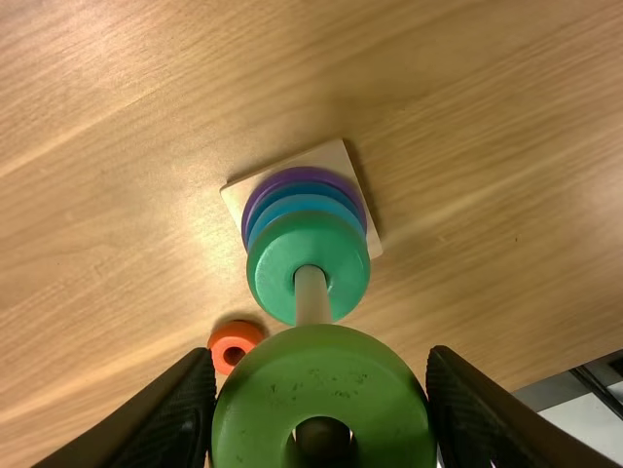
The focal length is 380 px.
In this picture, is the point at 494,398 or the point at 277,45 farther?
the point at 277,45

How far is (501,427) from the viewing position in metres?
0.058

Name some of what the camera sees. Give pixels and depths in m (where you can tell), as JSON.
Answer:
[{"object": "small ring", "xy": [221, 341]}, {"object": "peg", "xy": [311, 293], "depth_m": 0.146}, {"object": "top ring", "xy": [268, 268]}, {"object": "lowest ring", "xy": [293, 175]}]

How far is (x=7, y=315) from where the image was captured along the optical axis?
0.938ft

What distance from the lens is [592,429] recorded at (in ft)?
1.178

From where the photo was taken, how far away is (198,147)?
0.249 m

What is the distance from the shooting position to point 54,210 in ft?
0.850

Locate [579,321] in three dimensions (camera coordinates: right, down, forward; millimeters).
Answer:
(219, 74, 311)

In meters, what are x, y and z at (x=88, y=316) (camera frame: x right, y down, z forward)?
(-0.174, 0.065, 0.289)

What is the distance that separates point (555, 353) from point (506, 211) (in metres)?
0.144

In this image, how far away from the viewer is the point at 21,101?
0.234 meters

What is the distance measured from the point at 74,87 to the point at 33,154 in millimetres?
54

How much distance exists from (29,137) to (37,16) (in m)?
0.072

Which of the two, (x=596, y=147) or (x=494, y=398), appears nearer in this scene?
(x=494, y=398)

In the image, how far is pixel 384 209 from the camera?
27.0cm

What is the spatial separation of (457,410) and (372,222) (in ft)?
0.645

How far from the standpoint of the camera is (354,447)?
0.284ft
